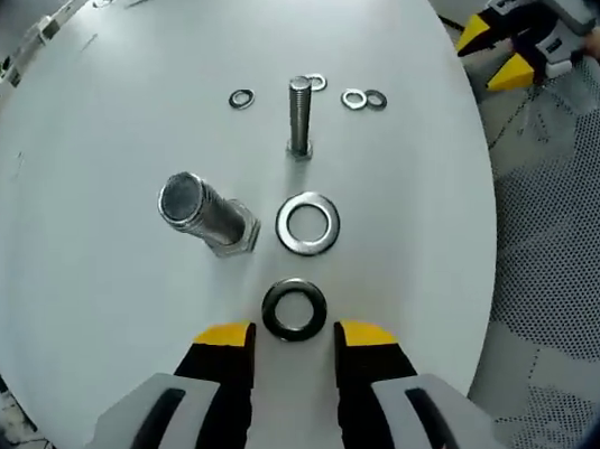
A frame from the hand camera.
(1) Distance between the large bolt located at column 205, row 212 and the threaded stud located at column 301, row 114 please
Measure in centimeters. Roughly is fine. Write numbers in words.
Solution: Six centimetres.
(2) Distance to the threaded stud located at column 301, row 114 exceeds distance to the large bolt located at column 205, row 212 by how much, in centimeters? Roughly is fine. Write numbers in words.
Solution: Three centimetres.
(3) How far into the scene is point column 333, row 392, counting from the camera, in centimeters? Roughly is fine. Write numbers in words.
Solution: Twelve centimetres.
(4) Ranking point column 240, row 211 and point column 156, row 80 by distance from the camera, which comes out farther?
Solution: Point column 156, row 80.
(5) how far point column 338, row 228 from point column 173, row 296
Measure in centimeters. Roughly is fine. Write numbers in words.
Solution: Eleven centimetres.
